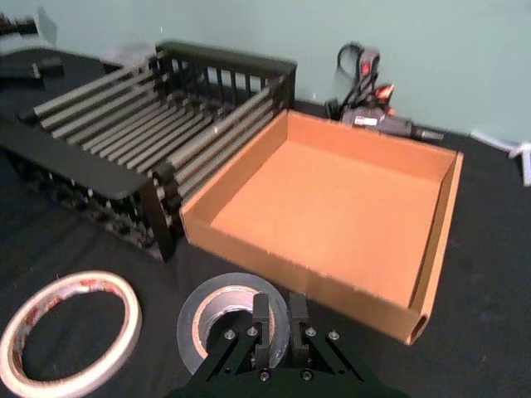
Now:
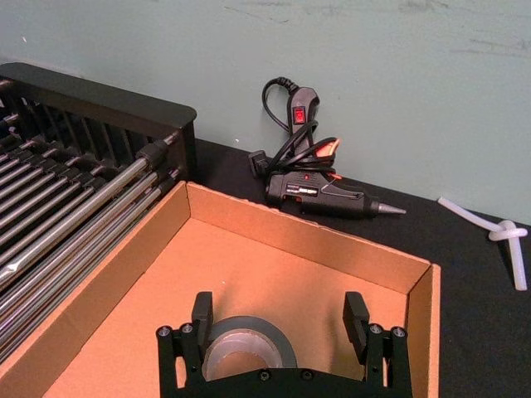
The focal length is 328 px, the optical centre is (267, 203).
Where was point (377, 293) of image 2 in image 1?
[419, 182]
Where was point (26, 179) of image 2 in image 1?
[175, 115]
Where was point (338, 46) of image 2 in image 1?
[396, 16]
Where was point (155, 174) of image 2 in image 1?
[271, 101]
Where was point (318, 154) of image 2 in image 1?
[378, 96]
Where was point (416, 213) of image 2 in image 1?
[451, 141]
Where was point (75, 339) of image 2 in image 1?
[230, 190]
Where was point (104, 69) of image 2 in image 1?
[218, 44]
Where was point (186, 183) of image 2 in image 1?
[287, 111]
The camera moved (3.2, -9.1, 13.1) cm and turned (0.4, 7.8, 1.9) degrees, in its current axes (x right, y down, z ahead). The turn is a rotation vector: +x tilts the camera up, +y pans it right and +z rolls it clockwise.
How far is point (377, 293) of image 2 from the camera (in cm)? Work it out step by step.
Match in image 1: (419, 182)
Lens distortion: small
Without the rotation = (419, 182) rotated by (-0.4, -7.8, -1.9) degrees = (367, 181)
Parallax in y = 181 - 293 = -112 px
Pixels from centre = 181 - 203 = -22 px
Depth = (focal length * move down - pixels from centre * move ahead) / parallax = (328 * (-9.1) - (-22) * 13.1) / (-112) = (-2984.8 - (-288.2)) / (-112) = -2696.6 / (-112) = 24.1 cm
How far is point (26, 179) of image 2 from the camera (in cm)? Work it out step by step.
Match in image 1: (175, 115)
Lens distortion: small
Without the rotation = (175, 115) rotated by (-0.4, -7.8, -1.9) degrees = (122, 117)
Parallax in x = 122 - 26 = 96 px
Pixels from centre = 122 - 267 = -145 px
Depth = (focal length * move right - pixels from centre * move ahead) / parallax = (328 * 3.2 - (-145) * 13.1) / 96 = (1049.6 - (-1899.5)) / 96 = 2949.1 / 96 = 30.7 cm
